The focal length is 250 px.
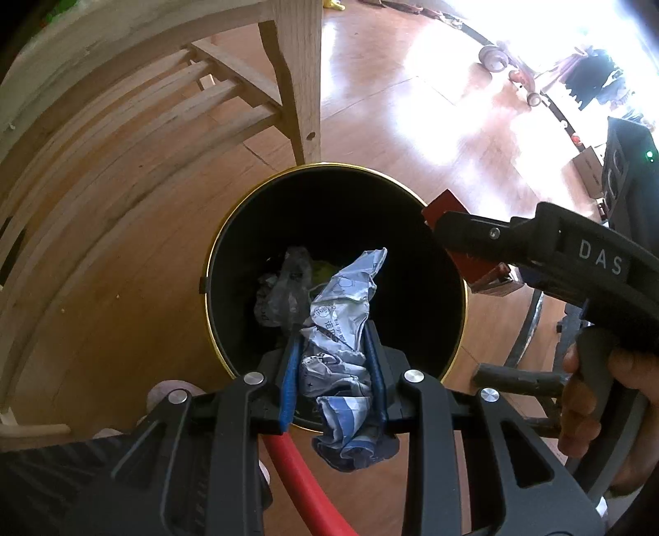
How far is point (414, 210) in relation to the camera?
0.240 m

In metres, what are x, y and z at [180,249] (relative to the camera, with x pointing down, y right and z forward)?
(-0.037, -0.292, 0.434)

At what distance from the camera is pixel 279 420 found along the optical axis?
0.063m

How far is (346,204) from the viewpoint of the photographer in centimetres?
26.6

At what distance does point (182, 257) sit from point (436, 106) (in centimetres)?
99.1

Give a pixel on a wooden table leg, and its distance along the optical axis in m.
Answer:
(299, 78), 0.196 m

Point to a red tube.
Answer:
[301,483]

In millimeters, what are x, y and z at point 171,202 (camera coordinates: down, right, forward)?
(-139, -335, 451)

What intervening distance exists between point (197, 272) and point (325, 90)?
2.061 ft

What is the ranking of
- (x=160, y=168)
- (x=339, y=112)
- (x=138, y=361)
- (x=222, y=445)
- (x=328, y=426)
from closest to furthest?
1. (x=222, y=445)
2. (x=328, y=426)
3. (x=160, y=168)
4. (x=138, y=361)
5. (x=339, y=112)

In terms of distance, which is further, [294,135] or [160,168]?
[294,135]

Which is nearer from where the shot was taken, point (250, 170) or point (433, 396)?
point (433, 396)

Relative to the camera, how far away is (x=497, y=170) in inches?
30.54

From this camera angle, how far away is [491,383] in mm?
469

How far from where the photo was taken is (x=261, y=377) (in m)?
0.077

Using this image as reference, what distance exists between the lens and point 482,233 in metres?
0.102

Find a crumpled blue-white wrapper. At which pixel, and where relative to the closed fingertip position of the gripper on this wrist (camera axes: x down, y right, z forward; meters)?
(342, 330), offset (-0.008, 0.006, -0.025)

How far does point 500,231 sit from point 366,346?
78 mm

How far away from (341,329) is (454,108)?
3.721ft

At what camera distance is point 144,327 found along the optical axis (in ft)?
1.232
